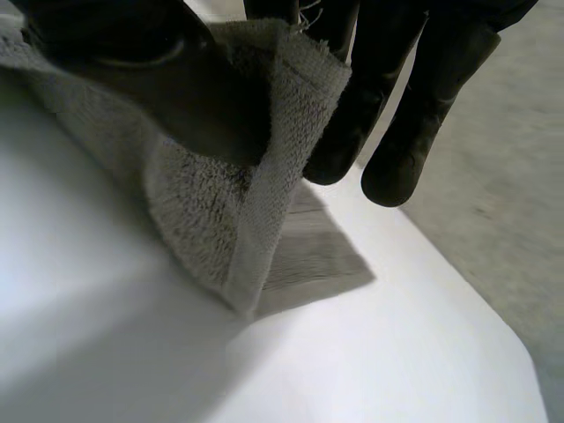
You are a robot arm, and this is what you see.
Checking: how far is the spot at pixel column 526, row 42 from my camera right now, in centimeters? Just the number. 56.2
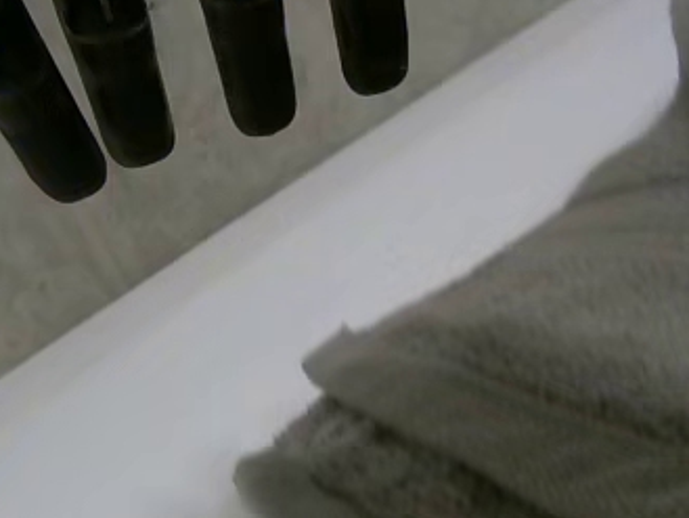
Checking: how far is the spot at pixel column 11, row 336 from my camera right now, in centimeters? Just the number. 59.3
